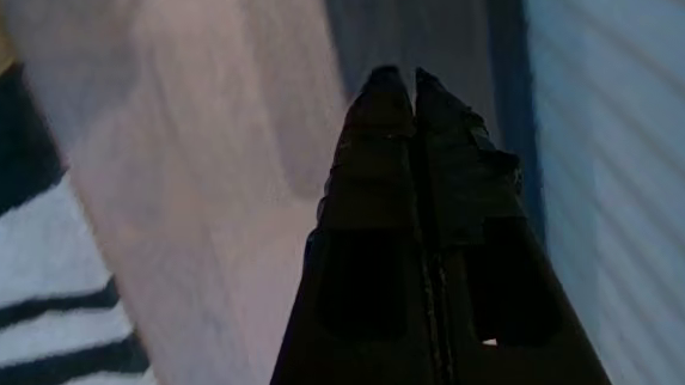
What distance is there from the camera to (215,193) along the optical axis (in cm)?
58.5

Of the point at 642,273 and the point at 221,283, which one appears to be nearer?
the point at 642,273

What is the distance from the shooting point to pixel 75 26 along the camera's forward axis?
1.669 ft

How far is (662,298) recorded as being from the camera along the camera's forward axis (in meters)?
0.196

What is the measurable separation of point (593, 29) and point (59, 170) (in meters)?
0.448

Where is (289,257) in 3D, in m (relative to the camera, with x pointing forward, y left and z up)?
(0.626, 0.043, -0.052)

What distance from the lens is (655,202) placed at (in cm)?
18.7

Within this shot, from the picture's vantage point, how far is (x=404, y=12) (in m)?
0.535

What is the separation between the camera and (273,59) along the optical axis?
21.26 inches

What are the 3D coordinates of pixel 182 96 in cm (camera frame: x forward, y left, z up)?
(54.4, 11.5, 6.9)

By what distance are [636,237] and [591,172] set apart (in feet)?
0.101

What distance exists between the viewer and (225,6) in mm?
517

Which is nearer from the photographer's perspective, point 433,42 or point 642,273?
point 642,273

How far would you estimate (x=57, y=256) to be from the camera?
586 mm

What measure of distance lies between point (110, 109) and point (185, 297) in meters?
0.171

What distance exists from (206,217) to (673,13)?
47.3 cm

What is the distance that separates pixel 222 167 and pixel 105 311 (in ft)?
0.512

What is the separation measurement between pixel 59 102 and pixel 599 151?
41.8cm

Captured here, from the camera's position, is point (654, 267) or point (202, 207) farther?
point (202, 207)

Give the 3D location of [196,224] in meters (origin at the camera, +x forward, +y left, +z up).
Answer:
(0.595, 0.114, -0.024)

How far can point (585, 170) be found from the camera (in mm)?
234
